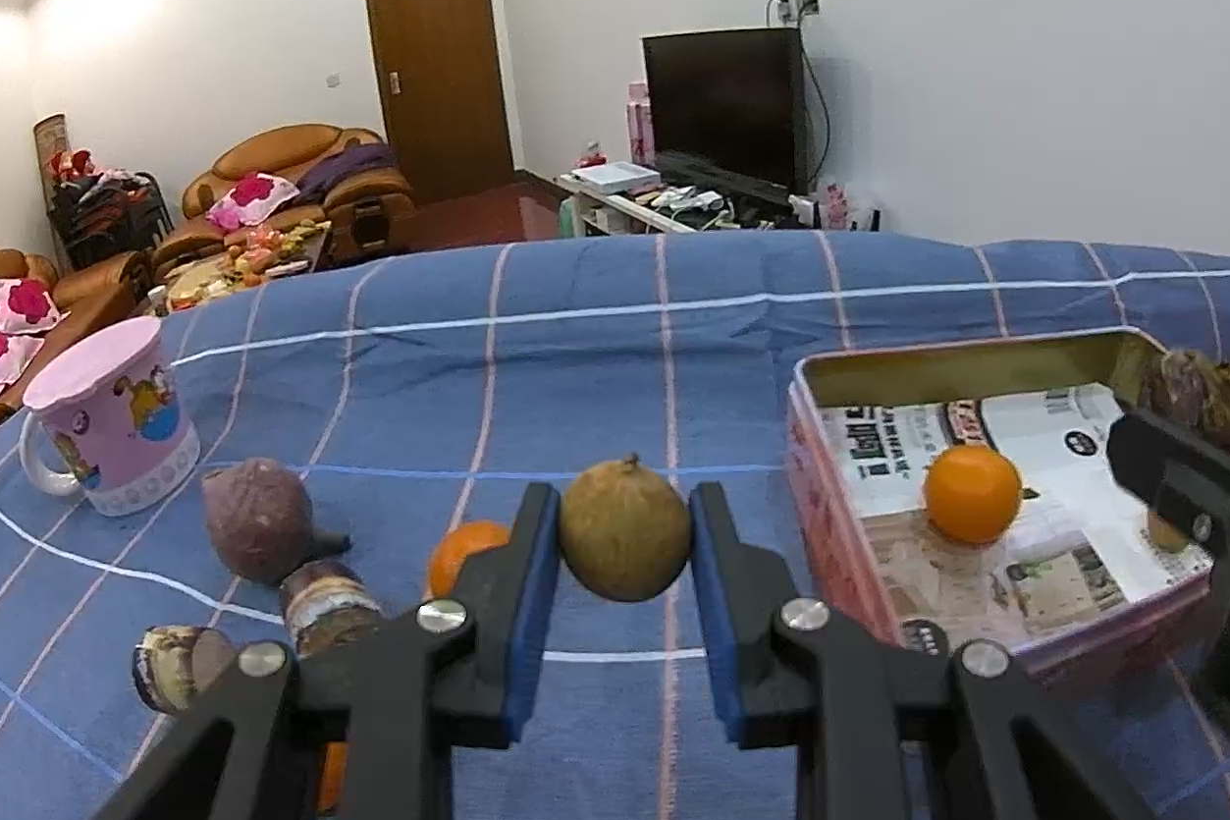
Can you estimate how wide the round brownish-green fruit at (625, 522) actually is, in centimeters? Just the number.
2.7

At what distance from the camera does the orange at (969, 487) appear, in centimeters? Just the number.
18.5

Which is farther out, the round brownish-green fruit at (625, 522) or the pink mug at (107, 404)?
pink mug

